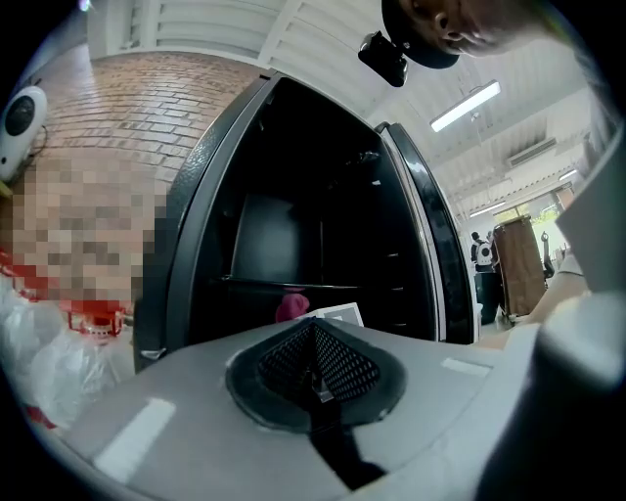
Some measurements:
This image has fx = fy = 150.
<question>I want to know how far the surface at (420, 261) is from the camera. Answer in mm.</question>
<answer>Maybe 243mm.</answer>
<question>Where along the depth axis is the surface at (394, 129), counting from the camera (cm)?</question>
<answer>33.0cm from the camera.</answer>
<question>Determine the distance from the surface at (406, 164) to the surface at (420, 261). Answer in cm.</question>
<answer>23.6cm or so.</answer>
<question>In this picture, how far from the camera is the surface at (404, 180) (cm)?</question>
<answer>About 29.9cm.</answer>
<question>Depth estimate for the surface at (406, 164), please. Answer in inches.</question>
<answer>11.7in from the camera.</answer>
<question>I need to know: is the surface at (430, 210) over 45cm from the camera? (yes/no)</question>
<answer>no</answer>
